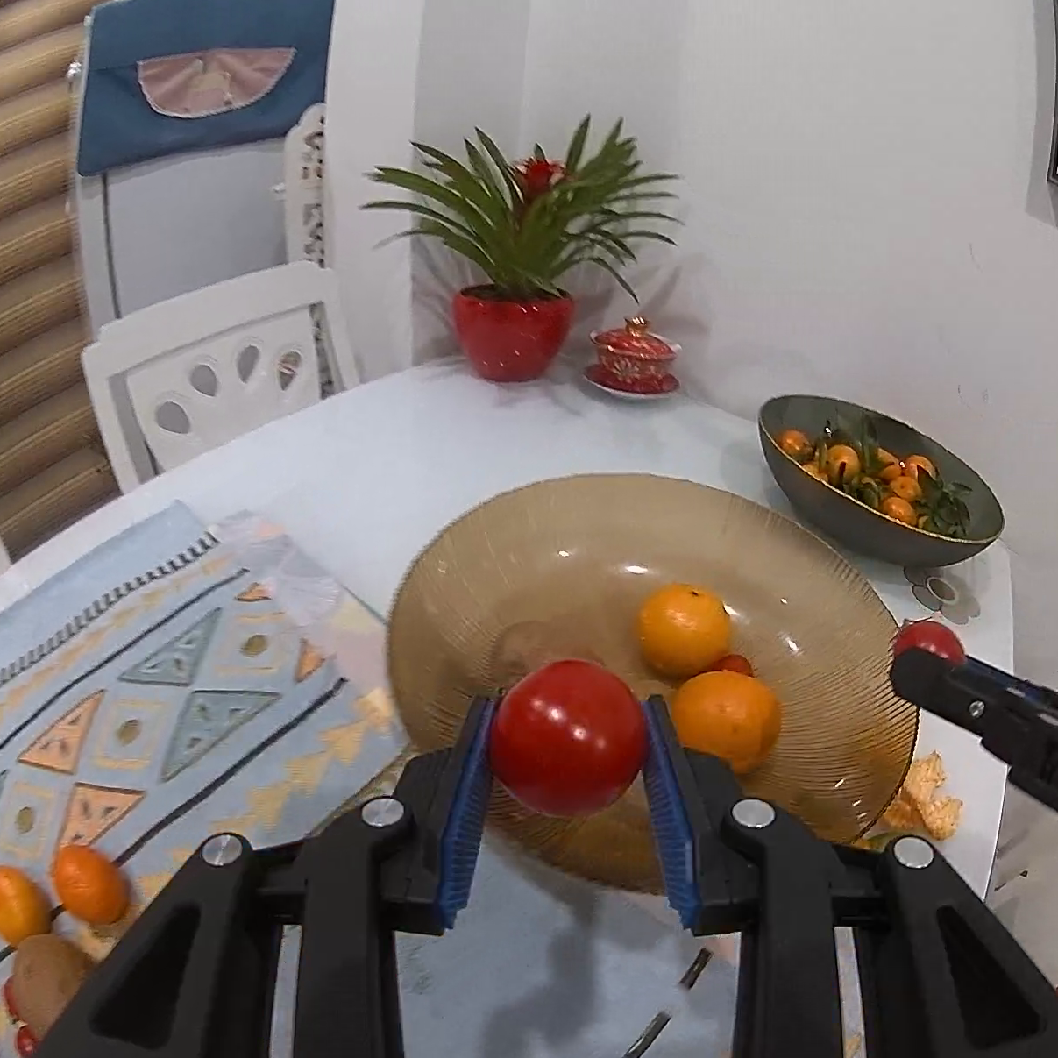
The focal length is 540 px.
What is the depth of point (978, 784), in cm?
26.5
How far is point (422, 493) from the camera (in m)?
0.456
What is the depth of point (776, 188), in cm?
46.8
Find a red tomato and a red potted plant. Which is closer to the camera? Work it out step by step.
Red tomato: at (567, 741), depth ≈ 9.9 cm
Red potted plant: at (538, 218), depth ≈ 51.9 cm
Depths: 9.9 < 51.9
Closer: red tomato
